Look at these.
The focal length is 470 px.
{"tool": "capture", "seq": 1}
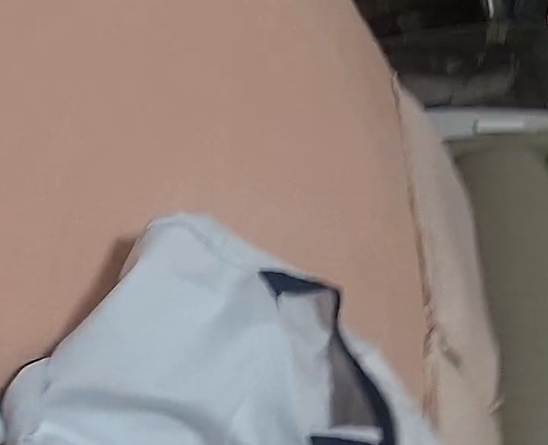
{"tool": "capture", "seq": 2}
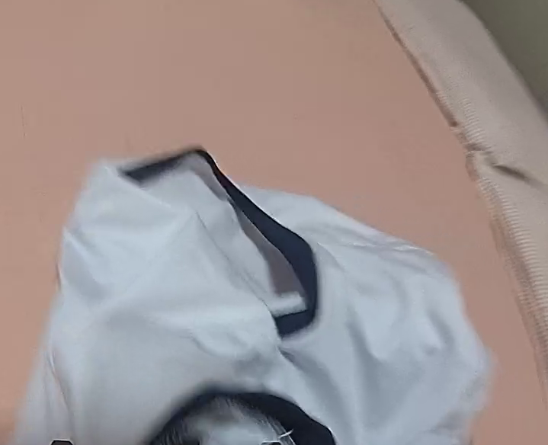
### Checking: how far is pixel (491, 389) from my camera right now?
391mm

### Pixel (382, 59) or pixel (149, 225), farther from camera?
pixel (382, 59)

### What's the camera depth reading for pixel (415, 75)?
678mm

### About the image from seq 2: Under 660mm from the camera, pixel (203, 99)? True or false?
true

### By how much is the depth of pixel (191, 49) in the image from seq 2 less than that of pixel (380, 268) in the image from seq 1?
230mm

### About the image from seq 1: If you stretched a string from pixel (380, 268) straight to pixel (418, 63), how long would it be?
1668mm

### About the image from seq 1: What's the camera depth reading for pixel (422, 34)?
1854mm

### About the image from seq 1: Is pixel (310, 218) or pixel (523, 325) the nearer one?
pixel (310, 218)

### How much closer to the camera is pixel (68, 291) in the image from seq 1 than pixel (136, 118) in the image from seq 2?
104mm

